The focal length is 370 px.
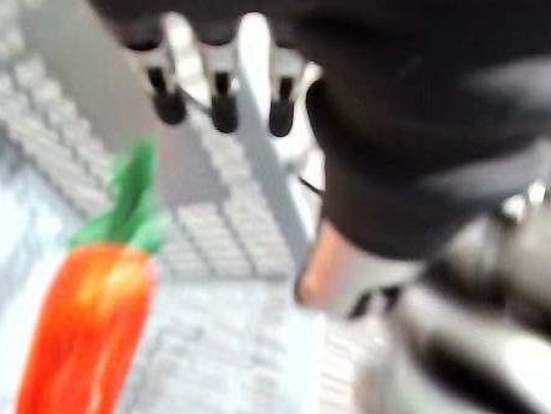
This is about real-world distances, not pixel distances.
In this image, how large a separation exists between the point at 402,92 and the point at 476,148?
17mm

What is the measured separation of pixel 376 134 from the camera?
63 mm

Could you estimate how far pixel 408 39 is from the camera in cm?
5.0

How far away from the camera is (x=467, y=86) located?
51 millimetres

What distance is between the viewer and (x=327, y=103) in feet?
0.22

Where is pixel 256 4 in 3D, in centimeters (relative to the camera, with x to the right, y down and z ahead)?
(-0.3, -3.5, 6.6)

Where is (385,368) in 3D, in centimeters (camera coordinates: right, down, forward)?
(2.7, 4.0, 9.2)

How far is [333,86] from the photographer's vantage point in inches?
2.42

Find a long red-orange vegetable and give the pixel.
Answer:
(83, 354)

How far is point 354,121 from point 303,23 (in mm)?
18

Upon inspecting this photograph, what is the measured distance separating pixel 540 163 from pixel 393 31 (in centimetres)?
3.7

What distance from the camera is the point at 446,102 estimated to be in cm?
5.3

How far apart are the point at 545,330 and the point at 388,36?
81mm

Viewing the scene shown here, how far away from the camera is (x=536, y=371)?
79 millimetres

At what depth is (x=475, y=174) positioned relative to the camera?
0.06 metres
